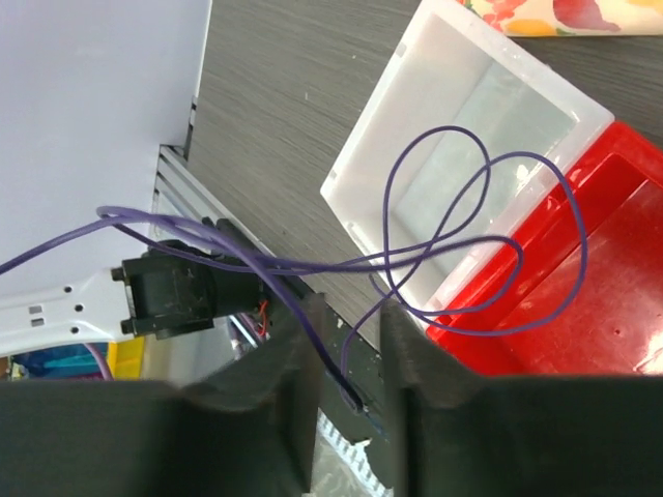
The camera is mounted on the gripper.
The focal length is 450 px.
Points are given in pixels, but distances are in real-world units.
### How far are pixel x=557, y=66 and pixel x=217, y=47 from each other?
0.427 meters

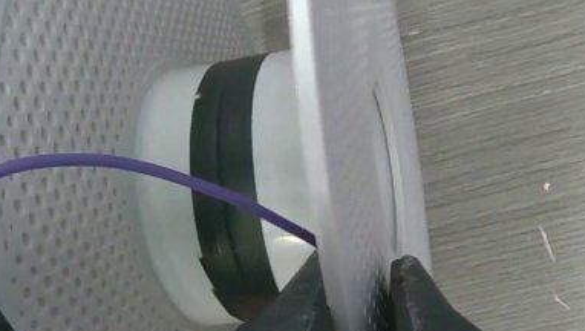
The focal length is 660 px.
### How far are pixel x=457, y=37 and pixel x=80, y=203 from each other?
0.190 meters

